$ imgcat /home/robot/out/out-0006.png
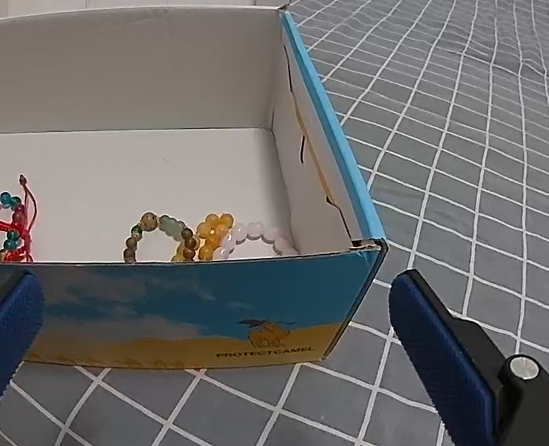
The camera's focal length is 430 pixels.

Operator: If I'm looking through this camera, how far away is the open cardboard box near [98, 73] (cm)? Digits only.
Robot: 32.4
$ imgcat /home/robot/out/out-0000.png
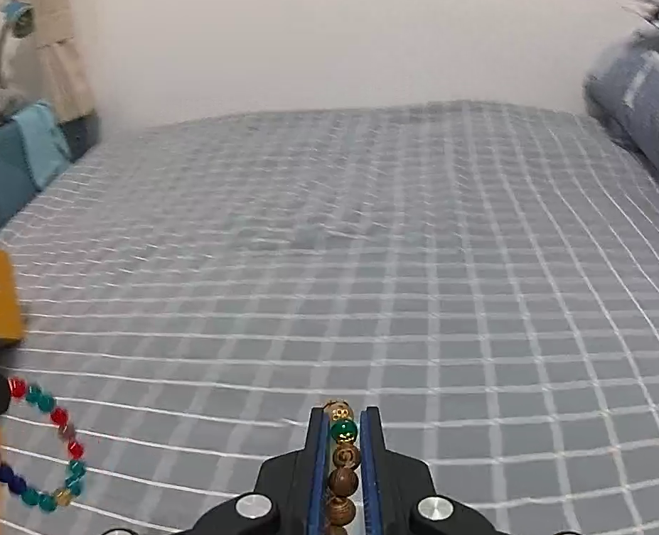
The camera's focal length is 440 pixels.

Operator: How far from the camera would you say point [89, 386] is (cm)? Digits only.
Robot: 38.6
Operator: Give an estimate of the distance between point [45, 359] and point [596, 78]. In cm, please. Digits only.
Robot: 125.6
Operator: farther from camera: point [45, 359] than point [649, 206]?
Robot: no
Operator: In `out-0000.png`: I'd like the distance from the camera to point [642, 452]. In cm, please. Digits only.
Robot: 25.4
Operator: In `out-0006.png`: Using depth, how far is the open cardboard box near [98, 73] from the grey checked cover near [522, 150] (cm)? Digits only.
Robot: 45.2
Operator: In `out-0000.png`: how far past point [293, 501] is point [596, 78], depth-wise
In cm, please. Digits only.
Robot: 81.5
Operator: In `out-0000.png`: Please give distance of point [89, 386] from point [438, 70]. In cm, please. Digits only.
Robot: 103.4
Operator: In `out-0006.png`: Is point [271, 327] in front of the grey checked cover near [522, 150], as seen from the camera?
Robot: yes
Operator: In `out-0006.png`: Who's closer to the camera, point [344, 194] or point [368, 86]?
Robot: point [344, 194]
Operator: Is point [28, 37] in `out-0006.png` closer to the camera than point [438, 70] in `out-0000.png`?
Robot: yes
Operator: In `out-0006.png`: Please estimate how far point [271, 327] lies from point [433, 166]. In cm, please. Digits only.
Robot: 25.9
